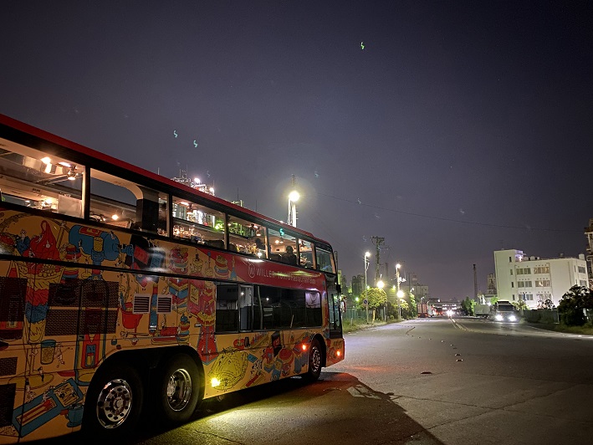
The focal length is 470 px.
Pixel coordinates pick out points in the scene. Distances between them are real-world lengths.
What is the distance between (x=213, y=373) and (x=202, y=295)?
1386 mm

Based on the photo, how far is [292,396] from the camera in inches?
388

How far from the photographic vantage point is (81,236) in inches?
237

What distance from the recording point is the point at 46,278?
18.0ft

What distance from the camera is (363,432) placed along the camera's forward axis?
21.8 ft

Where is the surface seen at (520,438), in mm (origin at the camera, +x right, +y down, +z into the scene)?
(3017, 2913, 6373)

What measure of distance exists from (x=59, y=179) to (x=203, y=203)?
2.90 m

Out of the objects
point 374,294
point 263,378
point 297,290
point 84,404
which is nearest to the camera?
point 84,404

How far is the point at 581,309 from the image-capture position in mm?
37404

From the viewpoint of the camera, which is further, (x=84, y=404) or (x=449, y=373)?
(x=449, y=373)

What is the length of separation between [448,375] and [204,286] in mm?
7415

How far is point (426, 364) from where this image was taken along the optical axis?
47.8 feet

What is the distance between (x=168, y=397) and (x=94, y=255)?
8.58ft

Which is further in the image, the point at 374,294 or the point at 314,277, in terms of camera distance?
the point at 374,294

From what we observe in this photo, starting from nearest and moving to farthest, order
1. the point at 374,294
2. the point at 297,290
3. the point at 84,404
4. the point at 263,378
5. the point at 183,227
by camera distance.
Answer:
1. the point at 84,404
2. the point at 183,227
3. the point at 263,378
4. the point at 297,290
5. the point at 374,294

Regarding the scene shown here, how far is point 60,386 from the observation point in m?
5.54

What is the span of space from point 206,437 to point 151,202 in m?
3.66

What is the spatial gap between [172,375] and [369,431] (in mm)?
3118

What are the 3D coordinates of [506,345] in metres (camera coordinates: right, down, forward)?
(9.36, 5.51, 21.05)

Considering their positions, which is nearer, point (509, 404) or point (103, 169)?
point (103, 169)

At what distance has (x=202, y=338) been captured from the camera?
26.3 ft

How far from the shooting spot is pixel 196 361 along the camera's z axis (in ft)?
25.9

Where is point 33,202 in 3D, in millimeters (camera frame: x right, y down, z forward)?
(-3460, -268, 6034)
